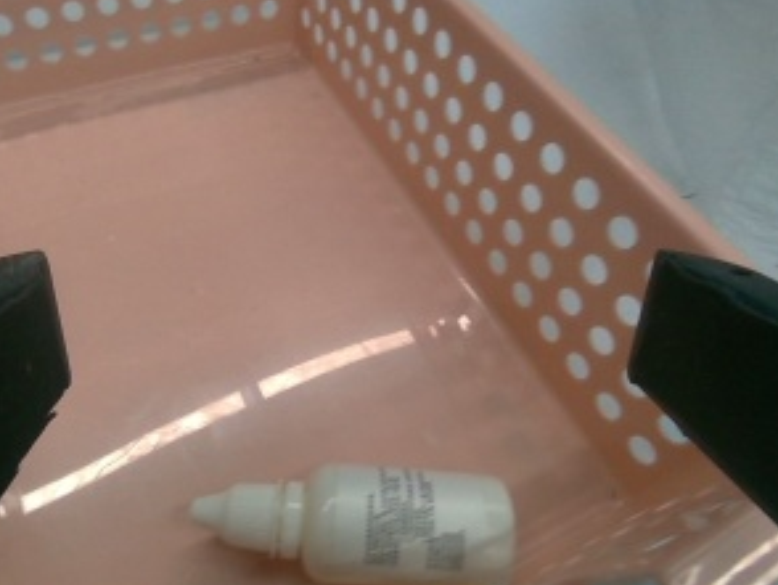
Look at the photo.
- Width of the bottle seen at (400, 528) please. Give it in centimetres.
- approximately 2.9 cm
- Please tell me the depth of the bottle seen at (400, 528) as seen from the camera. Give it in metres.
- approximately 0.142 m
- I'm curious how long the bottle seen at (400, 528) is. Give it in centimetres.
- approximately 8.5 cm
